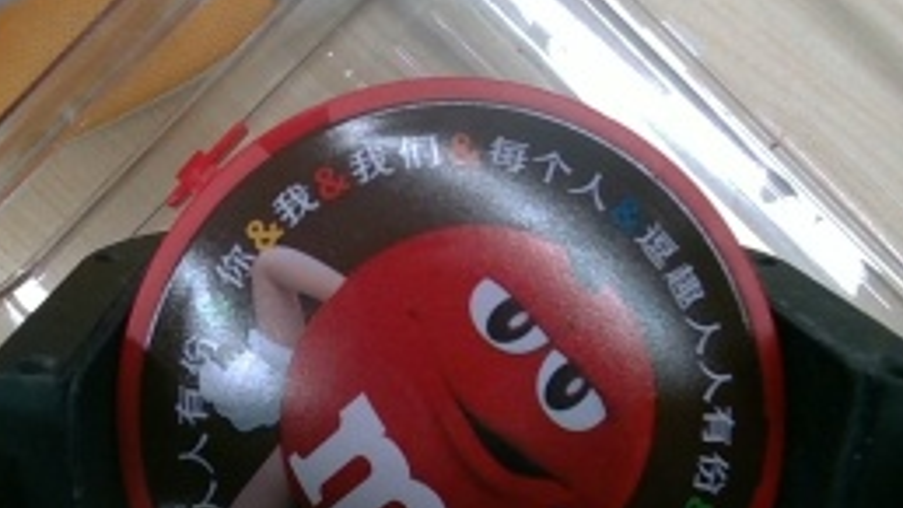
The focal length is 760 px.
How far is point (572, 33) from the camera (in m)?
0.154
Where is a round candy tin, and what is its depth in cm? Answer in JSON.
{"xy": [449, 362], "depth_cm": 6.6}
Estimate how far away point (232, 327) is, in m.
0.067
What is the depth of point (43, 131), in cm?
13.4
